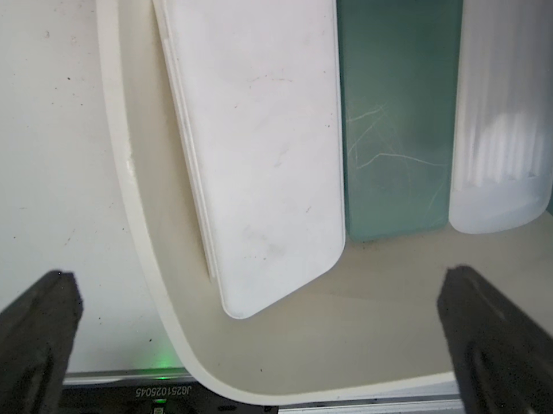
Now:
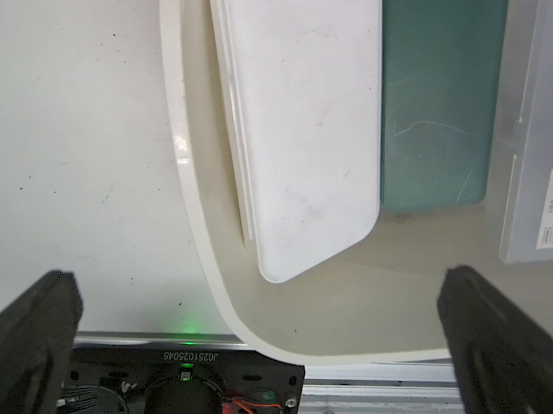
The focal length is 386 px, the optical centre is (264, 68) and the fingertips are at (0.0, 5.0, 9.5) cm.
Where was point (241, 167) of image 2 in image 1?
[200, 210]
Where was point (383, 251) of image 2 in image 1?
[352, 279]
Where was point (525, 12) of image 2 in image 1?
[478, 47]
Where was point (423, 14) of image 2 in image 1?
[380, 51]
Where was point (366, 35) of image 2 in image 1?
[322, 76]
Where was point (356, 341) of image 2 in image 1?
[324, 376]
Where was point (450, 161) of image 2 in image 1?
[413, 189]
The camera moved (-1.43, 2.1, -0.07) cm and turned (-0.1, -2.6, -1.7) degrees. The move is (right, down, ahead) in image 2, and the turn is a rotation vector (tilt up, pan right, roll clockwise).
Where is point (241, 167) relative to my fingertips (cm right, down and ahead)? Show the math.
Match in image 1: (200, 210)
Lens distortion: small
Corrected for the turn = (200, 210) rotated by (0.1, 2.6, 1.7) degrees = (214, 207)
Shift in y = 207 - 167 = 40 px
Pixels from centre = 207 - 68 = 139 px
Depth = (focal length · move down - pixels from centre · move ahead) / shift = (386 · 2.1 - 139 · (-0.07)) / 40 = (810.6 - (-9.73)) / 40 = 820.33 / 40 = 20.5 cm
Right of the camera ≈ -1.3 cm
Down from the camera ≈ 4.9 cm
Offset = (right, down, depth) - fingertips = (-1.3, 4.9, 20.5) - (0.0, 5.0, 9.5) = (-1.3, -0.1, 11.0) cm
Between the fingers? no
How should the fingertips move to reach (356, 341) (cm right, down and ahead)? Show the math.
Match in image 1: (324, 376)
Lens distortion: small
Corrected for the turn = (324, 376) rotated by (0.1, 2.6, 1.7) degrees = (333, 379)
Shift in y = 379 - 341 = 38 px
Pixels from centre = 379 - 68 = 311 px
Depth = (focal length · move down - pixels from centre · move ahead) / shift = (386 · 2.1 - 311 · (-0.07)) / 38 = (810.6 - (-21.77)) / 38 = 832.37 / 38 = 21.9 cm
Right of the camera ≈ 5.2 cm
Down from the camera ≈ 14.5 cm
Offset = (right, down, depth) - fingertips = (5.2, 14.5, 21.9) - (0.0, 5.0, 9.5) = (5.2, 9.5, 12.4) cm
Between the fingers? no
